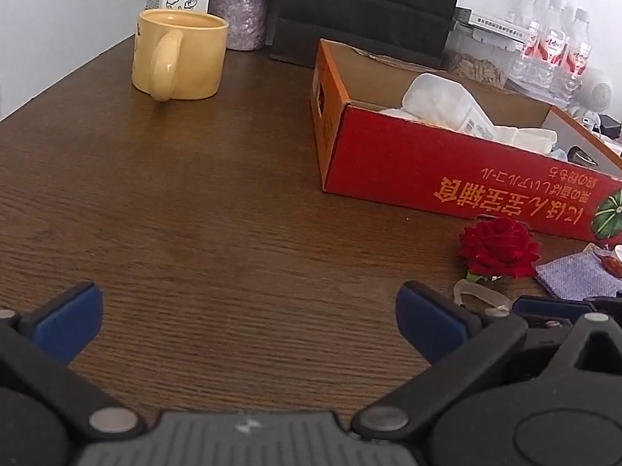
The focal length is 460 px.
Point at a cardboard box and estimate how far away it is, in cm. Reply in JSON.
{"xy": [377, 157], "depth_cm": 32.3}
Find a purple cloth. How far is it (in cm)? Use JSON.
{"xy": [577, 276], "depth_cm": 27.4}
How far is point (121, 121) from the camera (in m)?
0.395
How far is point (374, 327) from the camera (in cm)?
22.7
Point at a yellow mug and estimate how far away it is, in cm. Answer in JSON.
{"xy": [178, 56], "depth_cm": 40.3}
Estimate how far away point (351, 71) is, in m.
0.518
